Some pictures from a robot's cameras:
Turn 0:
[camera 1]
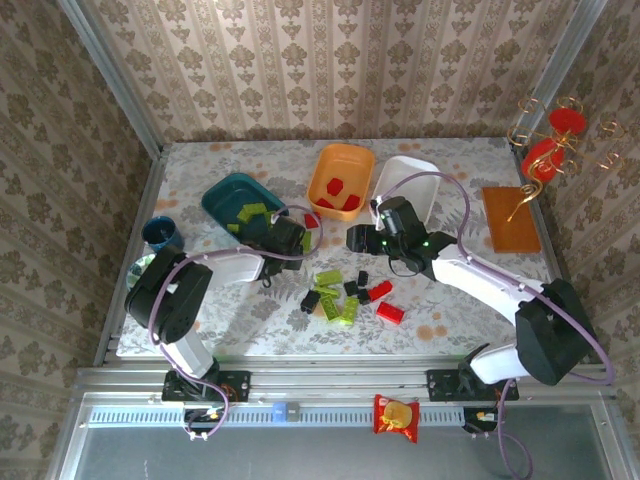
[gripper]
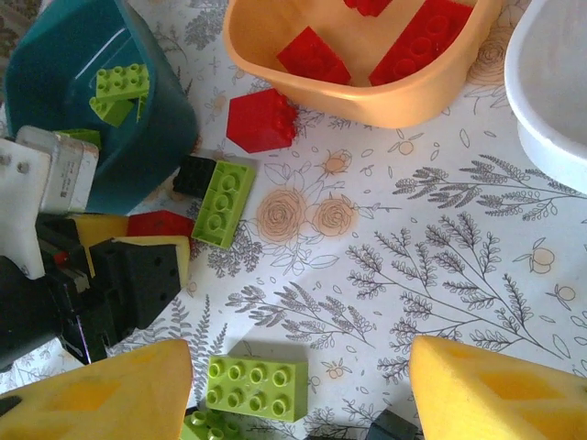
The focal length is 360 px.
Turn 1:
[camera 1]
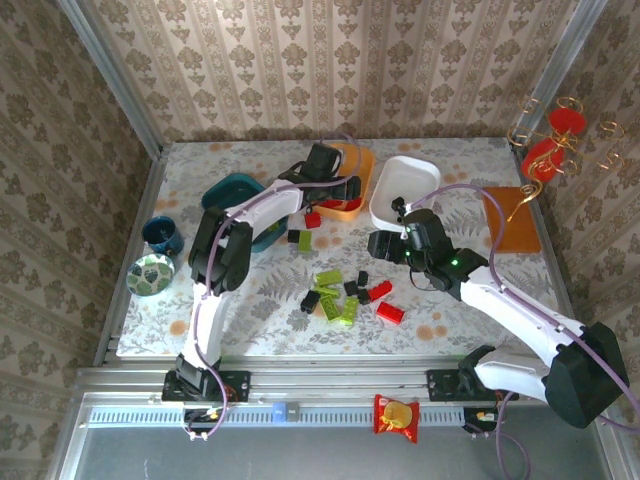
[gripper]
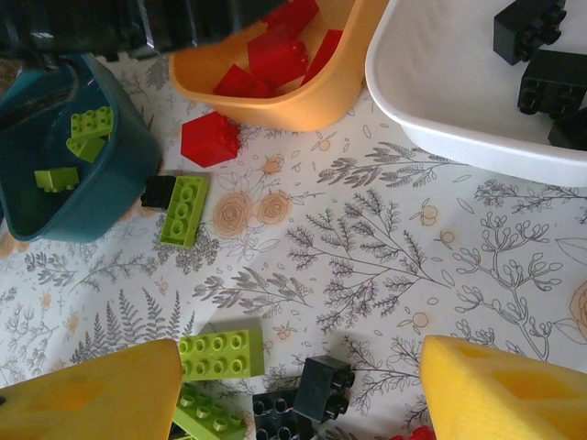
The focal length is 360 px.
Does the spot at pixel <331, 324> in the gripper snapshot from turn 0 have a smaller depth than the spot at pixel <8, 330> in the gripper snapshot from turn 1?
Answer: Yes.
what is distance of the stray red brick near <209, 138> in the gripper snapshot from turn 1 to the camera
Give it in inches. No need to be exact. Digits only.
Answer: 12
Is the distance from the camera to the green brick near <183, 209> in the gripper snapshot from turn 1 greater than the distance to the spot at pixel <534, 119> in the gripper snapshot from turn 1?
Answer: Yes.
